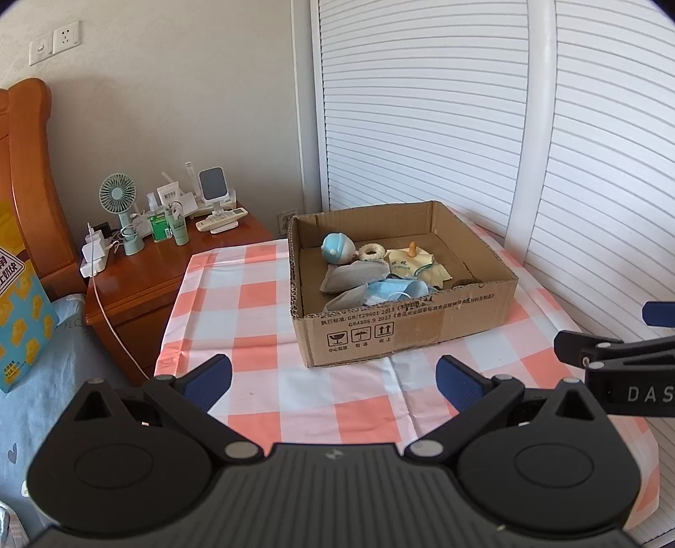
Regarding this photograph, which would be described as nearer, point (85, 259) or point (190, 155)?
point (85, 259)

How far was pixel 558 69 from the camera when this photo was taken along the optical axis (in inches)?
11.62

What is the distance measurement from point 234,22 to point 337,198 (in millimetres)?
714

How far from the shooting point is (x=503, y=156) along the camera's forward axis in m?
0.49

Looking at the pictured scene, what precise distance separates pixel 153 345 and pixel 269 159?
2.313ft

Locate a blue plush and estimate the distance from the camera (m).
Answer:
(336,249), 0.443 m

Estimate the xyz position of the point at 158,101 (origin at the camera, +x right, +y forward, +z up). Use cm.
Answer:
(-51.3, 70.1, 53.3)

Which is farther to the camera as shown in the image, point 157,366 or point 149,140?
point 149,140

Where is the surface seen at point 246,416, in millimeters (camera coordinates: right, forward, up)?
(-89, 291, -136)

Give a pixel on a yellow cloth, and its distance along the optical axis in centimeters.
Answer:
(415, 264), 43.6 centimeters

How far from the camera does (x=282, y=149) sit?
100.6 cm

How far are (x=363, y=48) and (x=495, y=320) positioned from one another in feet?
2.46

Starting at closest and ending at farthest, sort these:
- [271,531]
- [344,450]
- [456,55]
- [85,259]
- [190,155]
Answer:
[271,531] < [344,450] < [456,55] < [85,259] < [190,155]

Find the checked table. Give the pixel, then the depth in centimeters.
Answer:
(261, 333), 38.5 centimeters

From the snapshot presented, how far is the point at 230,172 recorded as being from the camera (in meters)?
0.95

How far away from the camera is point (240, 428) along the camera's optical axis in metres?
0.28

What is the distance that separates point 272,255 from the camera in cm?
53.2

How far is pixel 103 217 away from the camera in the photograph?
766mm

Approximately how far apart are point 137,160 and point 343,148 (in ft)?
2.12

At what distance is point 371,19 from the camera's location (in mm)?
588

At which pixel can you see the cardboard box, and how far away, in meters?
(405,329), 0.322 meters
